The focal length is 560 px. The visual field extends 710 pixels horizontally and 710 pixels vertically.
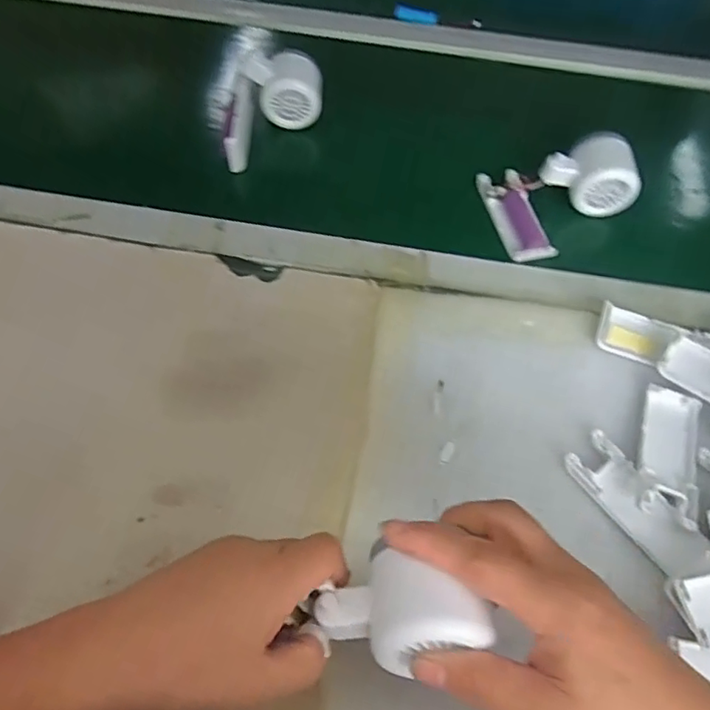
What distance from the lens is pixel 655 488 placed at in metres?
0.386

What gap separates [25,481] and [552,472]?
1.361 feet

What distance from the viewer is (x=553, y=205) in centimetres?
54.2

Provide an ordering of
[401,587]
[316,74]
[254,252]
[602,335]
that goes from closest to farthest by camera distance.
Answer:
1. [401,587]
2. [602,335]
3. [254,252]
4. [316,74]

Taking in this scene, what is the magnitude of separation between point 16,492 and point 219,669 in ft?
0.985

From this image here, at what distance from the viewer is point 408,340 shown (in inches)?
18.02

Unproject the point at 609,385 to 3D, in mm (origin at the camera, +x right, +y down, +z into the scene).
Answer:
(196, 24, 434)

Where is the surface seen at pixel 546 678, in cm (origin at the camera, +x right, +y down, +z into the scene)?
(7.6, 12.8, 22.3)

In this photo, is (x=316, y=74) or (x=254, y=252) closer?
(x=254, y=252)

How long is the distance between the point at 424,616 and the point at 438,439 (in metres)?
0.176

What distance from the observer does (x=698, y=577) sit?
34.8 centimetres

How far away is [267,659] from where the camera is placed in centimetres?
25.7

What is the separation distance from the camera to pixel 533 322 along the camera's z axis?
18.29 inches

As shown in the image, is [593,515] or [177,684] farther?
[593,515]

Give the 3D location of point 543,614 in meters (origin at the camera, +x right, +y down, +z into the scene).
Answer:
(0.076, 0.104, 0.227)

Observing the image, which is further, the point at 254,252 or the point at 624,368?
the point at 254,252

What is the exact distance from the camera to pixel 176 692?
0.236 metres

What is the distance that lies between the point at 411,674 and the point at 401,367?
0.238 meters

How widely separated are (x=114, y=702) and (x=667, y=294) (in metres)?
0.498

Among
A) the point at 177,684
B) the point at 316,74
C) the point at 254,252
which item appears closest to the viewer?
the point at 177,684

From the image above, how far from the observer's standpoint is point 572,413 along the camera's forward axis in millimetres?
430

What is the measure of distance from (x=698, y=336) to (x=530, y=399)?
14.7 centimetres

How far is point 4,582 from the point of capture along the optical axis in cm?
34.8
